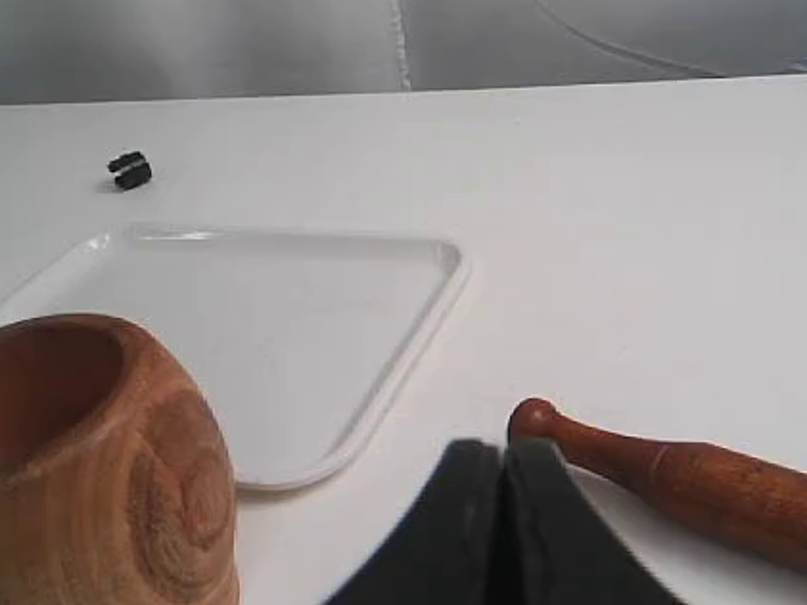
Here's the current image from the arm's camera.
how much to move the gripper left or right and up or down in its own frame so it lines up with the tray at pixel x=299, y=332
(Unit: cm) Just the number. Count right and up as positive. (-9.5, -11.7)
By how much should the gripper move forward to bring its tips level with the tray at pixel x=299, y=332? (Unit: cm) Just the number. 35.4
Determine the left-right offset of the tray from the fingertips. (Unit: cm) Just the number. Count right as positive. -9.5
